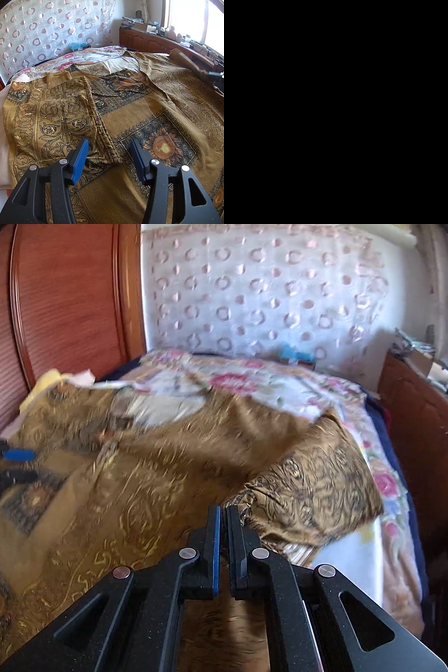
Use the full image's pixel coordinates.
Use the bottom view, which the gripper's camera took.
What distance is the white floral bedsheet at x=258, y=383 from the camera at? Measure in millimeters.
1060 mm.
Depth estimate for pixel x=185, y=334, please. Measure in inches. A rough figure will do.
76 in.
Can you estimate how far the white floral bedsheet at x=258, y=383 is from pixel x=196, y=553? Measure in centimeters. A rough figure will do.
107 cm.
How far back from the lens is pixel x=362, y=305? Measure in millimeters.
1218 mm.
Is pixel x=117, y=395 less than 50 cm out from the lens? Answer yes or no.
Yes.
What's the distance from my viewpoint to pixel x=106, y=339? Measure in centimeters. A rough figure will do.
103 cm.
